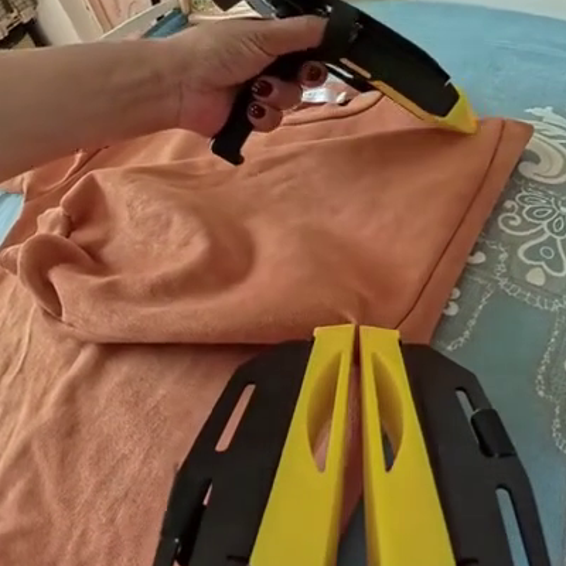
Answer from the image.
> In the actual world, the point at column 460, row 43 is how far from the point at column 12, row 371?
25.8 inches
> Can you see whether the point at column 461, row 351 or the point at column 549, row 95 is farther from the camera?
the point at column 549, row 95
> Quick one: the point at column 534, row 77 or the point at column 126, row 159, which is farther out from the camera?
the point at column 126, row 159
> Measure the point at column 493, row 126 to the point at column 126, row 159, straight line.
17.1 inches
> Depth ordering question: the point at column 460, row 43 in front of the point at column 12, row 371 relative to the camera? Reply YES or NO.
NO
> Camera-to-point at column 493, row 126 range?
12.0 inches
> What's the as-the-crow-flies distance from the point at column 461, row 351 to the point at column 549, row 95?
12.9 inches
